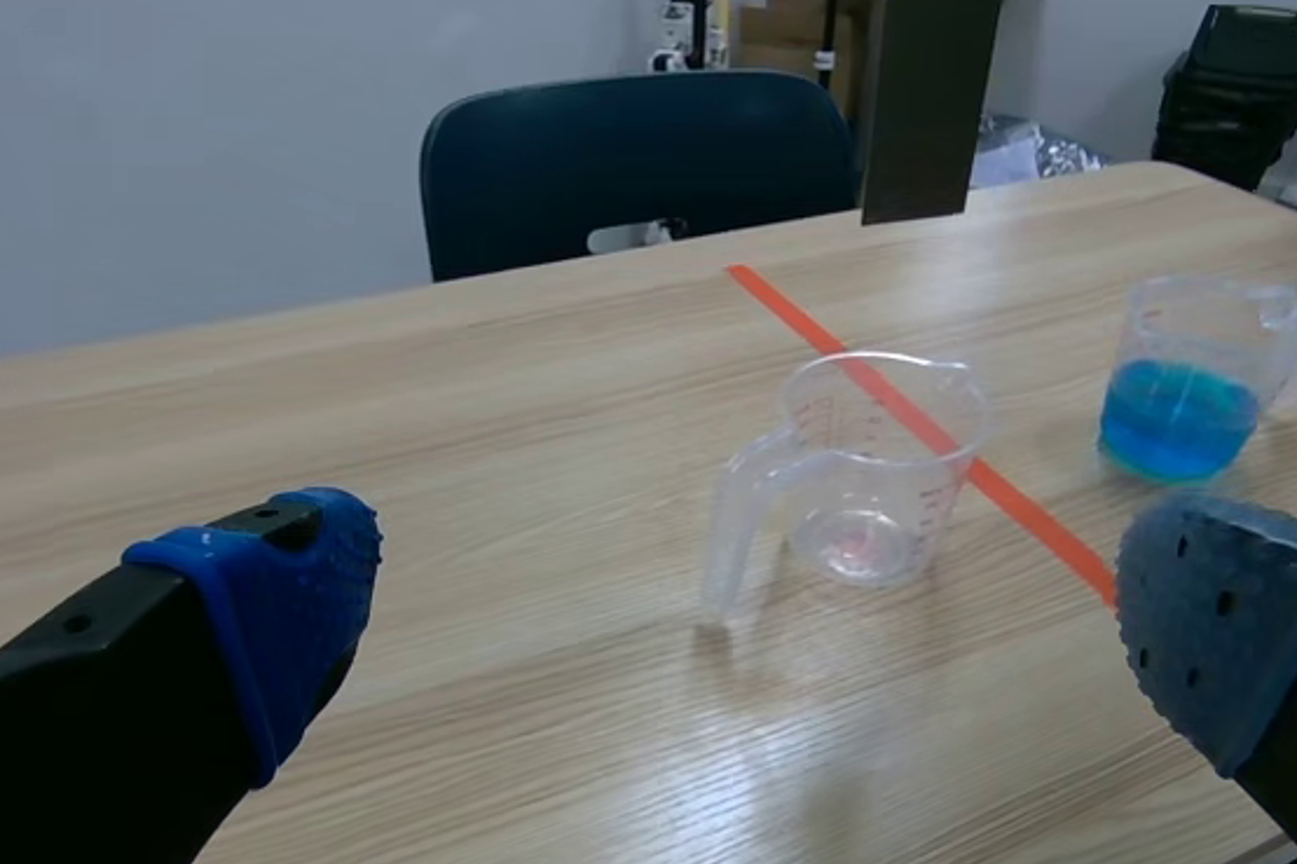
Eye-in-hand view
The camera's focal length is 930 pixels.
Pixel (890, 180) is 7.4 inches above the tabletop.
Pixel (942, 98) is 8.6 inches above the tabletop.
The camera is 12.3 inches above the tabletop.
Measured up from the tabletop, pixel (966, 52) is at 9.2 inches.
